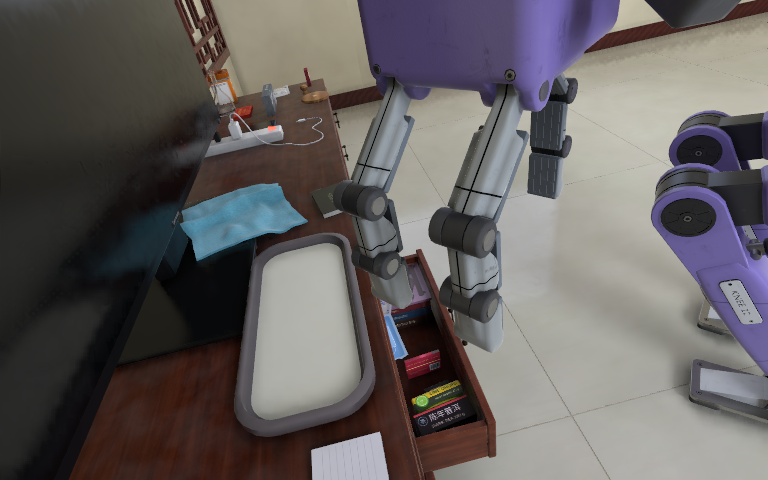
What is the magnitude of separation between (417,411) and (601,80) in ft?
7.311

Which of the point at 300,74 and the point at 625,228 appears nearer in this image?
the point at 625,228

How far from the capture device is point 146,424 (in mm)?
513

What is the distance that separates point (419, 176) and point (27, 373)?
149.9 cm

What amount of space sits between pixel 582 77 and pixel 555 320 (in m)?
1.845

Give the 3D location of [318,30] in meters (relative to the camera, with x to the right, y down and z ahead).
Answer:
(-0.366, -1.169, 2.345)

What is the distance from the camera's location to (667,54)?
2.413 meters

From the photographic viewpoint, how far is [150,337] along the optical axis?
24.44 inches

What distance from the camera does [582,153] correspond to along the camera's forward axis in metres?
1.668

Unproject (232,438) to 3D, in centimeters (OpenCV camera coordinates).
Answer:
(-17.3, 22.6, 47.9)

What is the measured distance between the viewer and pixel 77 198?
48.1 centimetres

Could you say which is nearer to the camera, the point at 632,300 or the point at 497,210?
the point at 497,210

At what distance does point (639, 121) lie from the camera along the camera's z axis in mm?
1806

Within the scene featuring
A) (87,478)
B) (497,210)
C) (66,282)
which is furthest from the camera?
(87,478)

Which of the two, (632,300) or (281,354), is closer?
(281,354)

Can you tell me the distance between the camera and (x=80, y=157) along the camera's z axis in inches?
19.89

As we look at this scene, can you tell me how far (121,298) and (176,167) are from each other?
344mm

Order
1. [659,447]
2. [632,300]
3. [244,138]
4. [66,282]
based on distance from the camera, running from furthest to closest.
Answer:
[244,138]
[632,300]
[659,447]
[66,282]

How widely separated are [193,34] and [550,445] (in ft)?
6.258

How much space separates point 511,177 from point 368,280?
0.516 m

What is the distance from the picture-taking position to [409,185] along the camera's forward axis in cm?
169.2

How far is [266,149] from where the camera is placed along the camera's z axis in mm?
1175

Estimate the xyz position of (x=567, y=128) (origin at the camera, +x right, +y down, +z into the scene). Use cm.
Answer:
(81.5, -49.5, 186.7)
